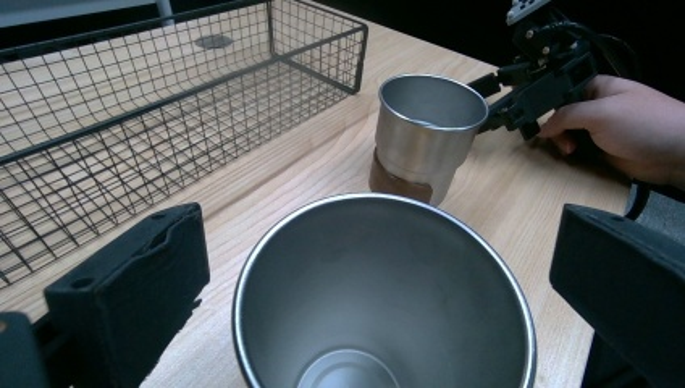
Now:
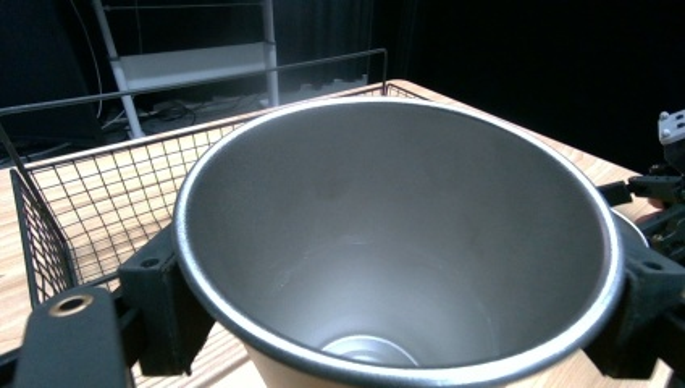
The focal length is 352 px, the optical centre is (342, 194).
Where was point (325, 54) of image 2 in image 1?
out of view
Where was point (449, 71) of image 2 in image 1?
out of view
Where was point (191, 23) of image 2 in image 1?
out of view
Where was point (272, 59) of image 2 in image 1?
out of view
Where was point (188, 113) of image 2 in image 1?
hidden
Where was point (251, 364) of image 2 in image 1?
hidden
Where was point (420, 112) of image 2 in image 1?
moved
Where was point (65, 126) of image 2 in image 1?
out of view
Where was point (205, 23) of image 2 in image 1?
out of view
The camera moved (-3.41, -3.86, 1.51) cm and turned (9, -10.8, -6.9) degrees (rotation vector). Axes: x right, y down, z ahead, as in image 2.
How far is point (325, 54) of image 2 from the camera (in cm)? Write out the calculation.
In image 1: out of view, so can't triangulate
Depth ≈ 241.5 cm
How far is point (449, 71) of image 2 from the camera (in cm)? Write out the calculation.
In image 1: out of view, so can't triangulate
Depth ≈ 144.2 cm
